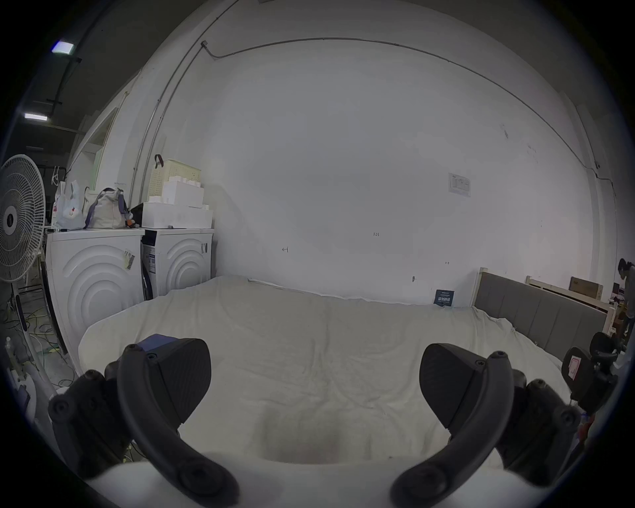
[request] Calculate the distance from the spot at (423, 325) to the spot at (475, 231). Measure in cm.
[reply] The distance is about 98.6 cm.
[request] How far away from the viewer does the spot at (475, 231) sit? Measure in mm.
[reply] That's 1173 mm.
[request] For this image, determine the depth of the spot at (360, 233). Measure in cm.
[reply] Maybe 130.5 cm.
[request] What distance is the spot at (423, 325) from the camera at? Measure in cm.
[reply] It's 83.8 cm away.
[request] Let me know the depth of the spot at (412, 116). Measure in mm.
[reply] About 1147 mm.
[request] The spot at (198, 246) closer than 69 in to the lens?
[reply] Yes
